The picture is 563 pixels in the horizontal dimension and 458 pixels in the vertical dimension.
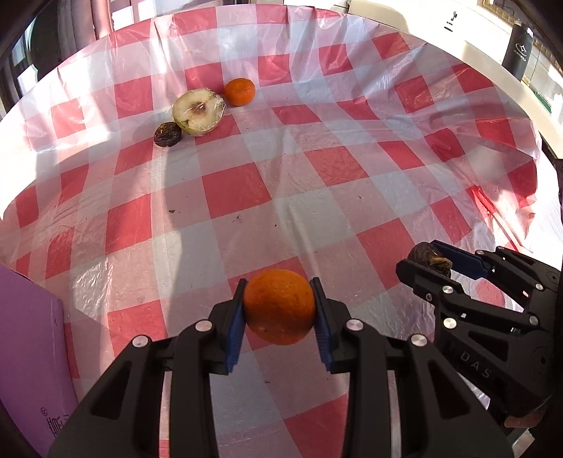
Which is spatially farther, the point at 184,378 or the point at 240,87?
the point at 240,87

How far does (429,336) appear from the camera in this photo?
139mm

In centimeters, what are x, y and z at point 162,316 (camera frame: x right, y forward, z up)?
(-8.9, 13.8, -6.4)

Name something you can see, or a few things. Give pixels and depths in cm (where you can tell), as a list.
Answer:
- red-and-white checked tablecloth (317, 176): 21.6 cm
- purple box (32, 352)
- dark bottle (519, 49)

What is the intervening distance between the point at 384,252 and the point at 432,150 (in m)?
0.241

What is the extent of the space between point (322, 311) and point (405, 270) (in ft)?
0.267

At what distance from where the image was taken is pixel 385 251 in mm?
177

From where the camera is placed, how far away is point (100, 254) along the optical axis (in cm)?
15.6

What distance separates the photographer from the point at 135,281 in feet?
0.489

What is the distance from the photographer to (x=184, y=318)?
140 millimetres

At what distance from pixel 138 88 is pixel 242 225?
0.835 feet

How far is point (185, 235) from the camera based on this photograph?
0.173m

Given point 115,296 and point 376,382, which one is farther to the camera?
point 115,296

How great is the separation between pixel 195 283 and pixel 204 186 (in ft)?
0.317

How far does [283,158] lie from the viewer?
226mm

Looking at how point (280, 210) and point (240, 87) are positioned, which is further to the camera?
point (240, 87)

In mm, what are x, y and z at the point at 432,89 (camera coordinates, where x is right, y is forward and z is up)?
(235, 218, 221)

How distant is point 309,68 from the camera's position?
0.286m
